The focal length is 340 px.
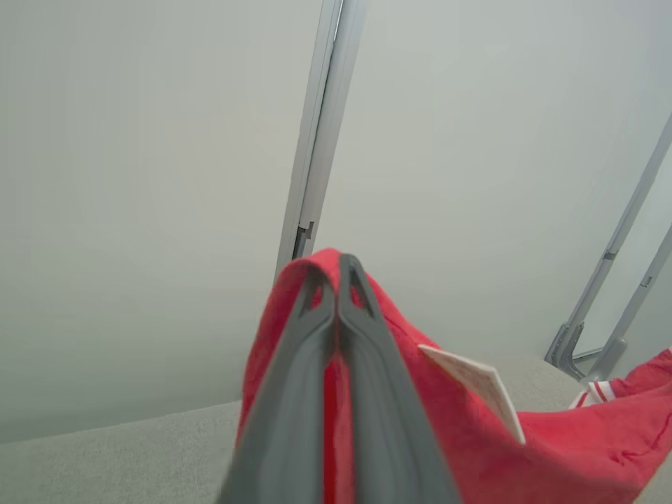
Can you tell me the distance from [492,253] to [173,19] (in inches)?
31.78

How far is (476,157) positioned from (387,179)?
0.718 feet

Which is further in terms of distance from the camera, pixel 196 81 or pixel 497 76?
pixel 497 76

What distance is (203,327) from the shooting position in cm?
61.5

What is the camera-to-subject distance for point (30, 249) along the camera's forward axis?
45.8cm

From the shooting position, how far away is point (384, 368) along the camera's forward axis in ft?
0.22

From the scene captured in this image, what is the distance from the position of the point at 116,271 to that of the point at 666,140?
1.45m

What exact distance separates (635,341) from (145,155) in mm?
1456

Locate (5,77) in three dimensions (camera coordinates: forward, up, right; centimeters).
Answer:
(37.9, 20.2, -38.3)

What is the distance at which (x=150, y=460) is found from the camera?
32.5 cm

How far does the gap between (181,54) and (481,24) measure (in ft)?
1.69

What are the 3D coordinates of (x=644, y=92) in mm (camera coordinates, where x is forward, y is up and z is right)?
(853, 428, 824)

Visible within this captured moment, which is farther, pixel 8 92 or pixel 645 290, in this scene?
pixel 645 290

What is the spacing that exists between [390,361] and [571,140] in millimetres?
983

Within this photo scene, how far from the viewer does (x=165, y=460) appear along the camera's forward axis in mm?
328

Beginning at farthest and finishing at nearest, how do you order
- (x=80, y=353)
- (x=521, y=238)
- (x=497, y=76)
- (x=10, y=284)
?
(x=521, y=238)
(x=497, y=76)
(x=80, y=353)
(x=10, y=284)

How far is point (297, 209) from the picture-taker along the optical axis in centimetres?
60.5

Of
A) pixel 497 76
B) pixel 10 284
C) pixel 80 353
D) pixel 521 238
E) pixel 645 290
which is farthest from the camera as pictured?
pixel 645 290

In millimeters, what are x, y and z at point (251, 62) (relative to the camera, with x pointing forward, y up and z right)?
(479, 270, -120)

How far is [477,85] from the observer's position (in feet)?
2.12

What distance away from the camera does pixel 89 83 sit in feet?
1.36

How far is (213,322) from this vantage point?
2.034 feet

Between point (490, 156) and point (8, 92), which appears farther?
point (490, 156)
